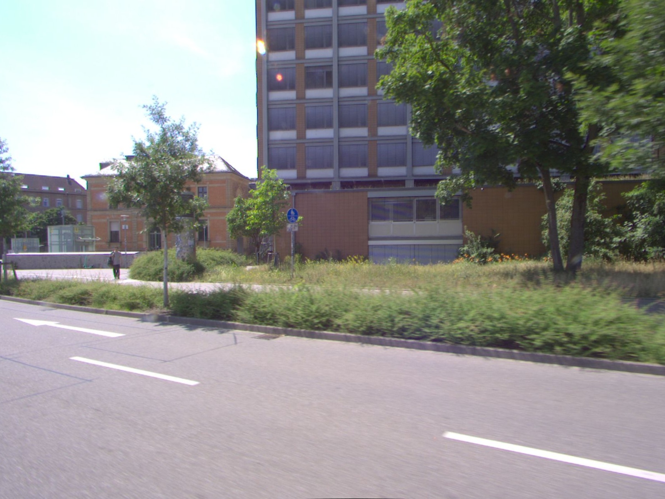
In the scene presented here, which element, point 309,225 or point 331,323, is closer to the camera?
point 331,323

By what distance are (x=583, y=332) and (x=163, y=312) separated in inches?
382

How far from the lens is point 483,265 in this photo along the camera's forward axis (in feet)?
63.8

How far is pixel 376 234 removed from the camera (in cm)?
2587

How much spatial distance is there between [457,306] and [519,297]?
1.04 m

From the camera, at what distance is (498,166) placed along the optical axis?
40.3 feet

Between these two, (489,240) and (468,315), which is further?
(489,240)

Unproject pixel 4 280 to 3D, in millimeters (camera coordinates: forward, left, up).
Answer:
(17013, 13041, -1174)

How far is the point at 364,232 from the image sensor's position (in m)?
25.8

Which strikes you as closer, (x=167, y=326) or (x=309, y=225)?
(x=167, y=326)

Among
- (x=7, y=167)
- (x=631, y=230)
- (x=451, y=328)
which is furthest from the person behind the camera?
(x=631, y=230)

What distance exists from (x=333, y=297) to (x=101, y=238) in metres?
56.4

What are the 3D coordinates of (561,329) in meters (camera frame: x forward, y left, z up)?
(5.79, -3.36, -1.13)

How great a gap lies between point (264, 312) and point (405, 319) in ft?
10.4

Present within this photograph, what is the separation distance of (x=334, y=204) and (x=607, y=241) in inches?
602

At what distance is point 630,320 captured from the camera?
19.2ft

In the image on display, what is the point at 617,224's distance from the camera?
20919mm

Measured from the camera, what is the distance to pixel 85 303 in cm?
1316

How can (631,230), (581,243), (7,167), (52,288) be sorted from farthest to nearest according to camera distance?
(631,230) > (7,167) > (52,288) > (581,243)

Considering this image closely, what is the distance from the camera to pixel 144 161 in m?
11.0

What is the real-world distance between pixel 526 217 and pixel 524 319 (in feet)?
64.5

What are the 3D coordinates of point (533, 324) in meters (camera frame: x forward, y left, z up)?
(6.06, -3.07, -1.10)

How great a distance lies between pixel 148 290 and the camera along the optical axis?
12.1 meters
